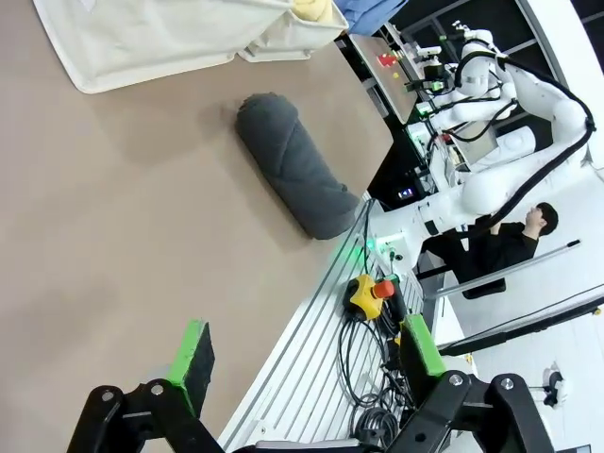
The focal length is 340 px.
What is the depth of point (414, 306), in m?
1.066
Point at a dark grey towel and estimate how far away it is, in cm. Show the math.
Position in the image: (269, 127)
Endpoints: (249, 97), (342, 232)
Size in pixels = √((342 − 249)² + (232 − 97)²) = 164 px
True size ≈ 20.8 cm
Distance from the camera = focal length × true size ÷ size in pixels = 340 × 20.8 ÷ 164 = 43.1 cm
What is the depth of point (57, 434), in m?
0.160
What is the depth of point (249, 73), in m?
0.505
